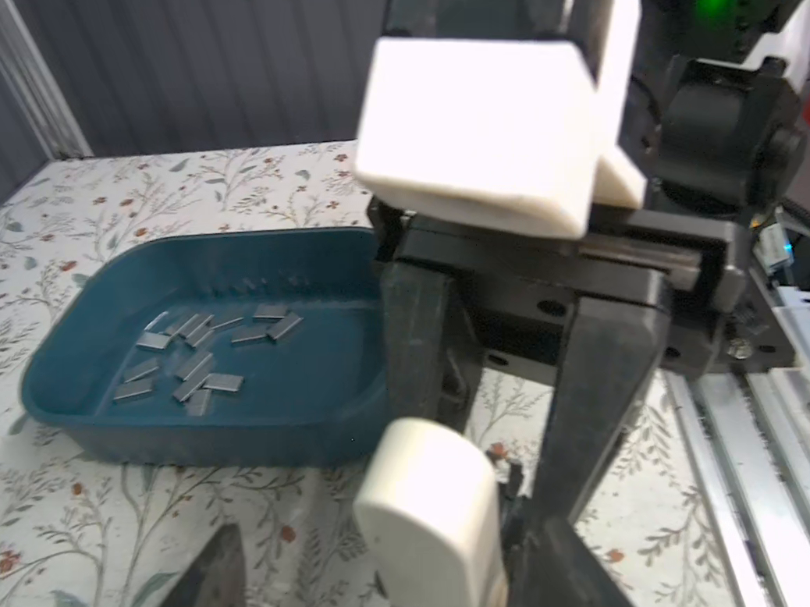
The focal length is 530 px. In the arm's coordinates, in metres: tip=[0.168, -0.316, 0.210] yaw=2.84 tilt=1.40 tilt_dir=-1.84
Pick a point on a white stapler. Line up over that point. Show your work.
White stapler: pixel (426, 544)
Where the gripper would land: (385, 554)
Offset right in the image ~ 0.008 m
Offset up in the image ~ -0.001 m
Image right, in the arm's axes = (cos(yaw), sin(yaw)) = (cos(2.84), sin(2.84)) = (-0.955, 0.297)
Image up, in the arm's axes = (-sin(yaw), cos(yaw)) = (-0.297, -0.955)
Move = offset right * image right + offset up * image up = 0.008 * (-0.955, 0.297) + (-0.001) * (-0.297, -0.955) = (-0.007, 0.003) m
Goal = tip + move = (0.168, -0.316) + (-0.007, 0.003) = (0.161, -0.313) m
Length of the move = sqrt((-0.007)**2 + 0.003**2) = 0.008 m
Lined up already (within 0.02 m)? 0.008 < 0.02, so yes
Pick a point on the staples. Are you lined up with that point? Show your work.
Staples: pixel (199, 366)
Where the gripper would land: (385, 554)
Offset right in the image ~ -0.175 m
Offset up in the image ~ 0.228 m
Image right, in the arm's axes = (cos(yaw), sin(yaw)) = (cos(2.84), sin(2.84)) = (-0.955, 0.297)
Image up, in the arm's axes = (-sin(yaw), cos(yaw)) = (-0.297, -0.955)
Move = offset right * image right + offset up * image up = -0.175 * (-0.955, 0.297) + 0.228 * (-0.297, -0.955) = (0.099, -0.270) m
Goal = tip + move = (0.168, -0.316) + (0.099, -0.270) = (0.267, -0.586) m
Length of the move = sqrt(0.099**2 + (-0.270)**2) = 0.288 m
Lined up (within 0.02 m)? 0.288 >= 0.02, so no
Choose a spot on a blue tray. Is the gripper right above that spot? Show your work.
Blue tray: pixel (207, 431)
Where the gripper would land: (385, 554)
Offset right in the image ~ -0.125 m
Offset up in the image ~ 0.135 m
Image right, in the arm's axes = (cos(yaw), sin(yaw)) = (cos(2.84), sin(2.84)) = (-0.955, 0.297)
Image up, in the arm's axes = (-sin(yaw), cos(yaw)) = (-0.297, -0.955)
Move = offset right * image right + offset up * image up = -0.125 * (-0.955, 0.297) + 0.135 * (-0.297, -0.955) = (0.079, -0.166) m
Goal = tip + move = (0.168, -0.316) + (0.079, -0.166) = (0.247, -0.482) m
Length of the move = sqrt(0.079**2 + (-0.166)**2) = 0.184 m
Lined up (within 0.02 m)? 0.184 >= 0.02, so no
